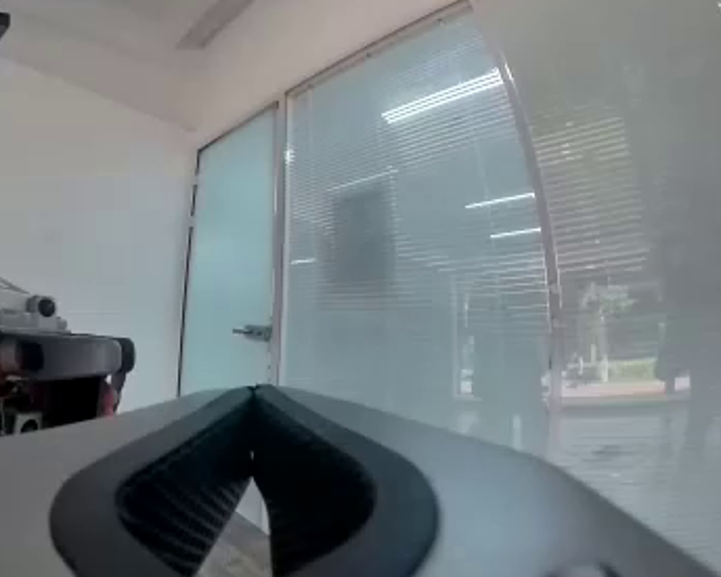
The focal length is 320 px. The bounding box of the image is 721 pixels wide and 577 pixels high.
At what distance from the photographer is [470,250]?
0.973 metres

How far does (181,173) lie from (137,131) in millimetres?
392

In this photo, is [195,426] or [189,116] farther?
[189,116]

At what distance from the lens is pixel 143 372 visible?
1.477 m

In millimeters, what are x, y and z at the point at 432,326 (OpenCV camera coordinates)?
(222, 116, 1021)

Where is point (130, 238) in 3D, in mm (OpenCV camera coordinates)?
(-1248, -247, 1422)

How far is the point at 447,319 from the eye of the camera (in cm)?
100.0

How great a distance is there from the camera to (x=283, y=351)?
4.251ft

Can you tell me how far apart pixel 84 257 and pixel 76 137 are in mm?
706

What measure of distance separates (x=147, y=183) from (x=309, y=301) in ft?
4.052

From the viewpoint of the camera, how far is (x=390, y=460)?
0.075 meters

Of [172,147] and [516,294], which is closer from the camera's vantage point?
[516,294]

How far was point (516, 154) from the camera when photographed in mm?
895

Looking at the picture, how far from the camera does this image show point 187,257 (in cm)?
170.2

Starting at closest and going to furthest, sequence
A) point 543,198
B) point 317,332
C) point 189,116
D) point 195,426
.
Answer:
point 195,426
point 543,198
point 317,332
point 189,116

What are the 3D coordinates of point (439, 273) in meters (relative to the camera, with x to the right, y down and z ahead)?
(0.244, -0.042, 1.022)

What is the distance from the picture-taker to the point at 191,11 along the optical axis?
1.481 metres

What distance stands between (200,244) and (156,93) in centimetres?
109.9

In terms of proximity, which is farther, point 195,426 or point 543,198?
point 543,198

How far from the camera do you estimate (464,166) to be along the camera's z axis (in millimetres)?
985

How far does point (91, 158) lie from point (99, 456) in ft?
6.408

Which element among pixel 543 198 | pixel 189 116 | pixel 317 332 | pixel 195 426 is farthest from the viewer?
pixel 189 116

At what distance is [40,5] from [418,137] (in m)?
2.430
